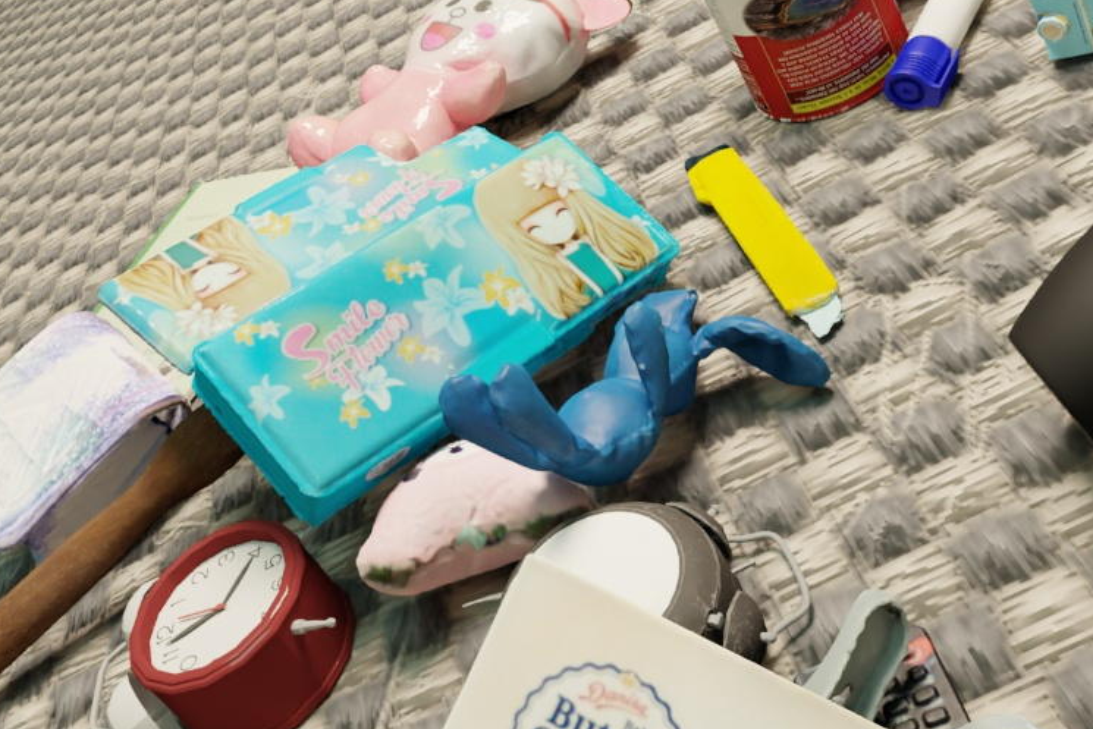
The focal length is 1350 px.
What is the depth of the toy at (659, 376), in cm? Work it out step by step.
Edges: (440, 403), (828, 369)
Real size ≈ 15.9 cm
Size in the image = √((828 - 440)² + (403 - 369)²) = 389 px
Distance from the camera = focal length × real size / size in the image = 1350 × 15.9 / 389 = 55.2 cm
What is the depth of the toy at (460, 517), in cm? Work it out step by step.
Edges: (379, 593), (543, 470)
Real size ≈ 8.8 cm
Size in the image = √((543 - 379)² + (593 - 470)²) = 205 px
Distance from the camera = focal length × real size / size in the image = 1350 × 8.8 / 205 = 58.0 cm
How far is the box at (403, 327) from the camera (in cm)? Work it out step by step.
Edges: (238, 448), (605, 173)
Real size ≈ 21.9 cm
Size in the image = √((605 - 238)² + (448 - 173)²) = 459 px
Distance from the camera = focal length × real size / size in the image = 1350 × 21.9 / 459 = 64.4 cm
